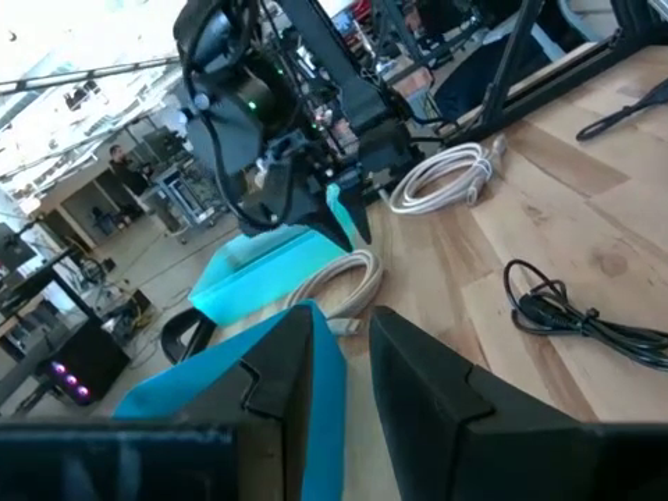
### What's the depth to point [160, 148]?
around 4.897 m

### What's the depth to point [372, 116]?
around 0.643 m

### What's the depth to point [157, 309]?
around 4.108 m

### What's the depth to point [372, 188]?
around 0.768 m

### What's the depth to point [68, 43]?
around 4.304 m

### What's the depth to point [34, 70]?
around 4.169 m

